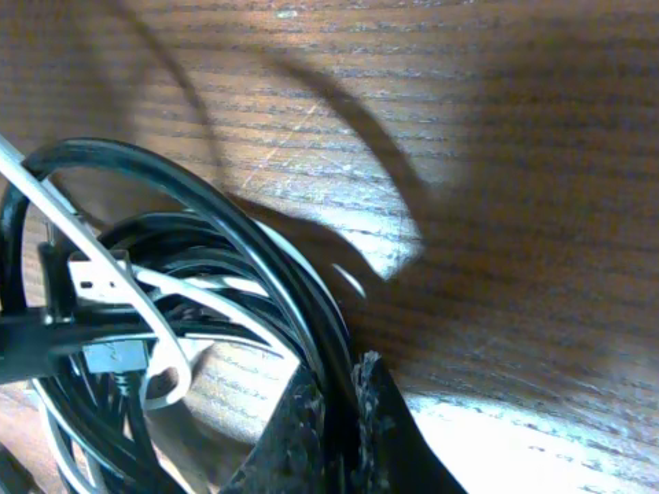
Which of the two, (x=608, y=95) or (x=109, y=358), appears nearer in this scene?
(x=608, y=95)

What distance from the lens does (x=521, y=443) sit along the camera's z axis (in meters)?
0.09

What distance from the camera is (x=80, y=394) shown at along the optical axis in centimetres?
11.3

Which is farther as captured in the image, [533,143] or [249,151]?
[249,151]

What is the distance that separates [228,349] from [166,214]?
38 millimetres

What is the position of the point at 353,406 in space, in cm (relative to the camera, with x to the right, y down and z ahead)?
(0.4, 2.6, 7.4)

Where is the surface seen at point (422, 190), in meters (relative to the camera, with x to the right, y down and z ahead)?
(0.018, -0.011, 0.084)

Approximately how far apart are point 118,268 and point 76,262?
0.034 feet

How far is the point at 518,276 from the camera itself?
0.08m

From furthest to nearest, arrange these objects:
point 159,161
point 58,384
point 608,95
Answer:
point 58,384 > point 159,161 > point 608,95

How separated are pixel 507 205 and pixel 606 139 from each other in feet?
0.06

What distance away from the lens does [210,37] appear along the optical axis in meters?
0.09

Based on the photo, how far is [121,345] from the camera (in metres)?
0.11

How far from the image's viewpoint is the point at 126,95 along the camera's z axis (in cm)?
10.6

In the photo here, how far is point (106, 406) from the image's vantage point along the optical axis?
0.12 meters

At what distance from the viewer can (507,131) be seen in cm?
7.6

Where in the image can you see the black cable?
[306, 288]

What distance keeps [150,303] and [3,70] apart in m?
0.08
